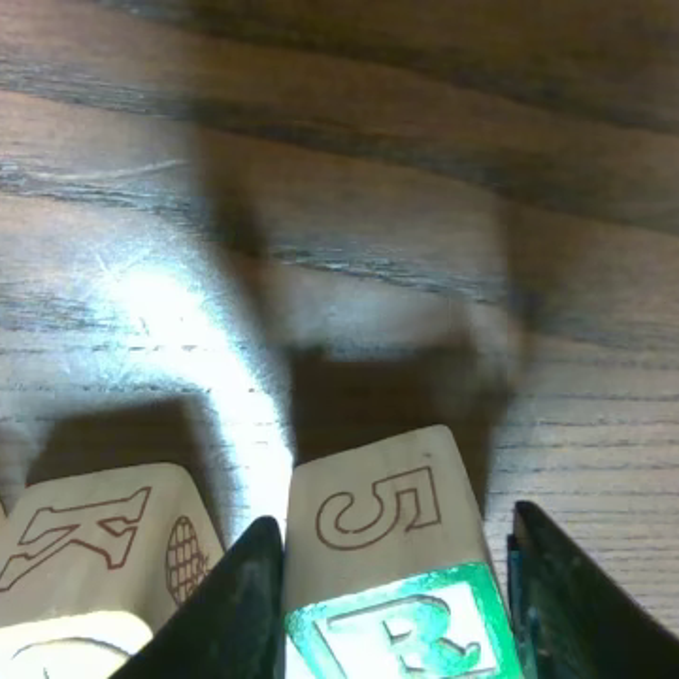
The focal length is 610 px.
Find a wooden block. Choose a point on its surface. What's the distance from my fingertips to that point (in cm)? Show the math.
Where the fingertips would meet: at (379, 562), depth ~ 9.5 cm
Wooden block: at (393, 606), depth ~ 8.3 cm
Forward = object depth - fingertip depth = 8.3 - 9.5 = -1.2 cm
Right of the fingertips ~ 0.2 cm
Down from the fingertips ~ 0.2 cm
Distance = sqrt(forward**2 + right**2 + down**2) = sqrt((-1.2)**2 + 0.2**2 + 0.2**2) = 1.2 cm
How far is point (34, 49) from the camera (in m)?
0.075
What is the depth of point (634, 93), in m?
0.083
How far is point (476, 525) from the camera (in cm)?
8.8
